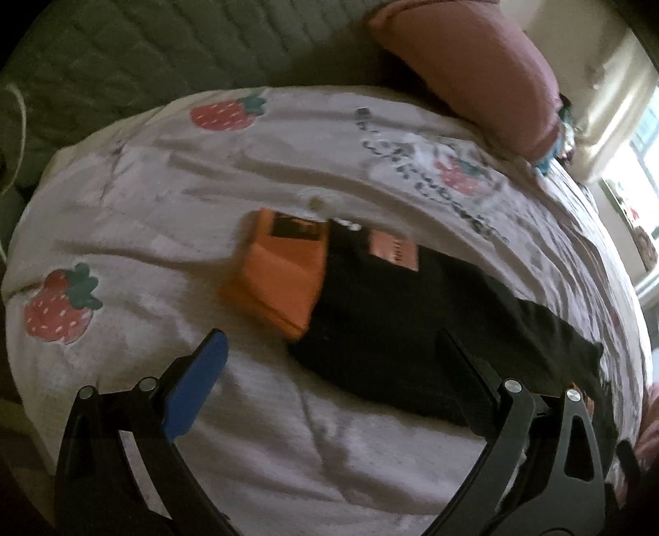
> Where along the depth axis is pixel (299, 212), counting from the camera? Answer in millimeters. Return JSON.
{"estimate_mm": 188}
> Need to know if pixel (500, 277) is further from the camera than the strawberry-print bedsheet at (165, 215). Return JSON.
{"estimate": true}
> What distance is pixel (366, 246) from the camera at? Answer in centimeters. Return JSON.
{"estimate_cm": 18.0}
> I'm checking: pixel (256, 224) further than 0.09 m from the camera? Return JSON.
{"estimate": true}
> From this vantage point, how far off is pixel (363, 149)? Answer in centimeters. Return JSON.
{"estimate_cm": 25.7}
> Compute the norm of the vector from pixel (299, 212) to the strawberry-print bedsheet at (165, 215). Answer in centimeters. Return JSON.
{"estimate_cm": 9.9}
